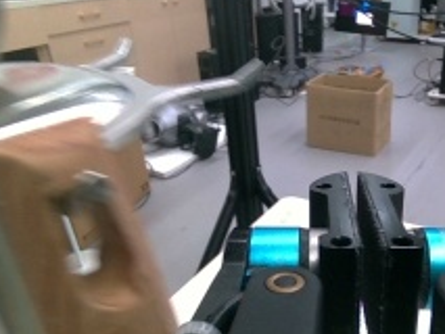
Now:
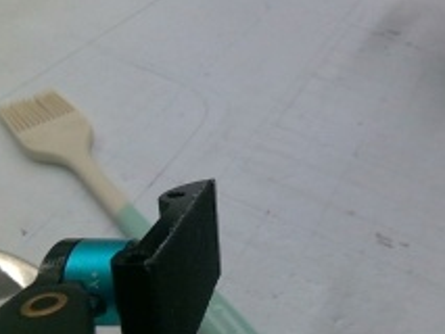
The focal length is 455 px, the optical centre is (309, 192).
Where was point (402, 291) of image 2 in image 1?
out of view
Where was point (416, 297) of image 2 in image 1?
out of view
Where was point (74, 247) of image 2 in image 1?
on the gripper
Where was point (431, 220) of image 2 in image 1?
out of view
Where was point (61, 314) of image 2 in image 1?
on the gripper
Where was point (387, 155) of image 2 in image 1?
out of view
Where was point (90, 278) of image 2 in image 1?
on the gripper
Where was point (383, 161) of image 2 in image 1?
out of view
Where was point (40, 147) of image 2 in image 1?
out of view
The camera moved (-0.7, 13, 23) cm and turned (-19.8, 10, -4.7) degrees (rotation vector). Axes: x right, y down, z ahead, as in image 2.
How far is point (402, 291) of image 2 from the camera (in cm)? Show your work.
In image 1: out of view, so can't triangulate
Depth by eye: about 20.0 cm
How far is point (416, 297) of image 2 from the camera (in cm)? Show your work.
In image 1: out of view, so can't triangulate
Depth by eye: about 19.9 cm
